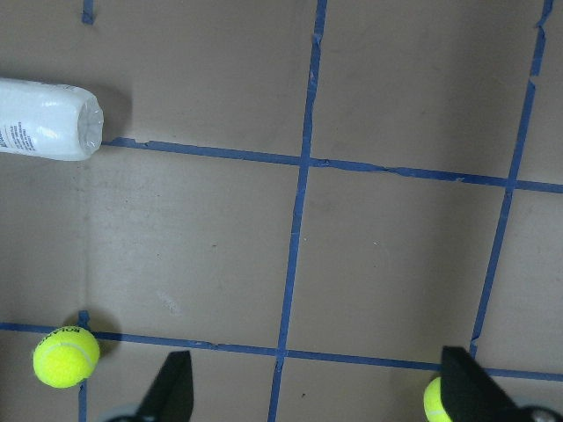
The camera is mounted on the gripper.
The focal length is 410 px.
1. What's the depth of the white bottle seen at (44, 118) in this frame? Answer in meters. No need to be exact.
0.38 m.
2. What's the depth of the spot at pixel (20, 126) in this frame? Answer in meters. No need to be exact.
0.38 m.
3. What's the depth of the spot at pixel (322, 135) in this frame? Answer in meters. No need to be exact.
0.45 m.
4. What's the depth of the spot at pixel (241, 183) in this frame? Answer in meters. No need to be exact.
0.46 m.
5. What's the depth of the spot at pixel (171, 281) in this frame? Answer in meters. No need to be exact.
0.49 m.
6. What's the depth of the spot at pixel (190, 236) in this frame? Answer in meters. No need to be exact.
0.47 m.
